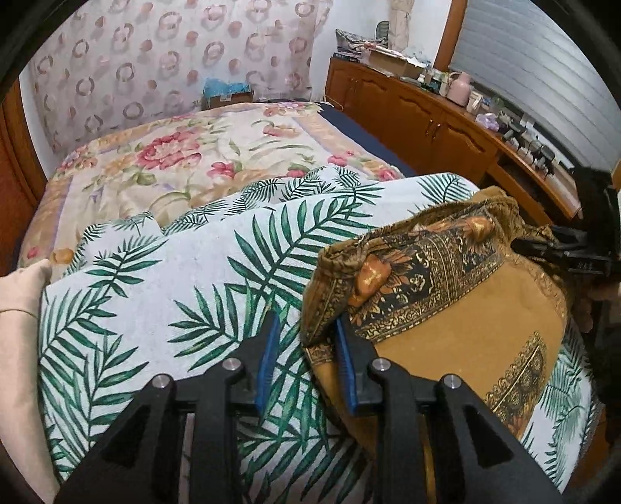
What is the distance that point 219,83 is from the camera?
50.74 inches

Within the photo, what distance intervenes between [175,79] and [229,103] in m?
0.489

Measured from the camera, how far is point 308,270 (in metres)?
0.159

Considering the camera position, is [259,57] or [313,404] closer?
[313,404]

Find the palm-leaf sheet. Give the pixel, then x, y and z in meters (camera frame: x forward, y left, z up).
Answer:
(175, 295), at (0.135, 0.085, -0.024)

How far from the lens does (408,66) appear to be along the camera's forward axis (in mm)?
1057

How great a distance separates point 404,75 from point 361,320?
5.416ft

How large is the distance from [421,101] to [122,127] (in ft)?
6.598

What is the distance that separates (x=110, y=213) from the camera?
0.496 meters

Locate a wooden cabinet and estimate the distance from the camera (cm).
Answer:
(427,116), 107.2 cm

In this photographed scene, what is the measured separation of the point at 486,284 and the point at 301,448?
167 mm

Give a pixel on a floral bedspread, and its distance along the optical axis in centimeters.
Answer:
(175,155), 69.7 centimeters

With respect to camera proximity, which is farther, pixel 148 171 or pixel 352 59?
pixel 352 59

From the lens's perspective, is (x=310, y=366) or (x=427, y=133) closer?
(x=310, y=366)

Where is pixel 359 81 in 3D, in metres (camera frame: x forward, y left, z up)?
(1.390, -0.386, 1.297)

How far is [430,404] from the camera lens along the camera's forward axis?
0.064m

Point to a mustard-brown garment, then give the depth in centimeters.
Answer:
(466, 310), 12.9 centimeters

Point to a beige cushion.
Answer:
(19, 330)

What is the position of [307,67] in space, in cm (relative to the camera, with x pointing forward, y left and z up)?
(147.3, -0.1, 152.2)

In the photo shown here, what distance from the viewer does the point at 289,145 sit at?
80.0 centimetres

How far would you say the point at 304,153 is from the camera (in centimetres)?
77.7

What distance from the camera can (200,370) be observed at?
0.363ft
